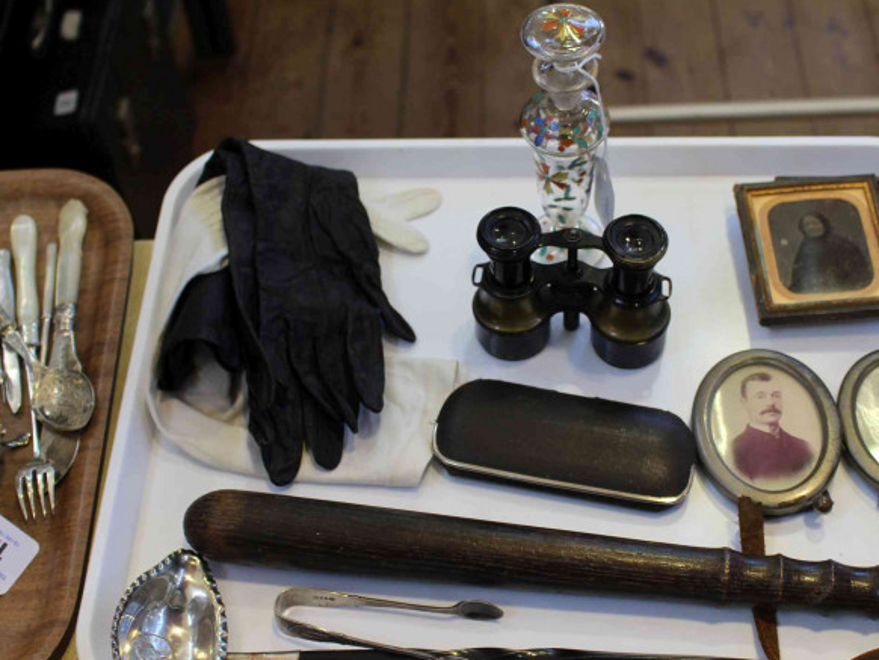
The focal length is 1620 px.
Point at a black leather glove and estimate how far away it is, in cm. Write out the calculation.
Location: (296, 304)
Edges: (278, 156), (317, 464)
Apparent size = √((317 − 278)² + (464 − 156)²) = 310 px
Actual size ≈ 17.4 cm
Depth = focal length × actual size / apparent size = 1620 × 17.4 / 310 = 90.9 cm
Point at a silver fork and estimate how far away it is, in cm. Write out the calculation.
Location: (27, 310)
Edges: (24, 216), (37, 518)
Apparent size = √((37 − 24)² + (518 − 216)²) = 302 px
Actual size ≈ 16.5 cm
Depth = focal length × actual size / apparent size = 1620 × 16.5 / 302 = 88.5 cm
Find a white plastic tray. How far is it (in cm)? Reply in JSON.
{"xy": [570, 366], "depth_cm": 91.8}
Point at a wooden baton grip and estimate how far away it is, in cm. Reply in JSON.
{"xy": [571, 558], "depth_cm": 82.4}
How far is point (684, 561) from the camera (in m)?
0.826
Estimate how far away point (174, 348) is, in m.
0.883
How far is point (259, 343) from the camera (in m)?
0.880
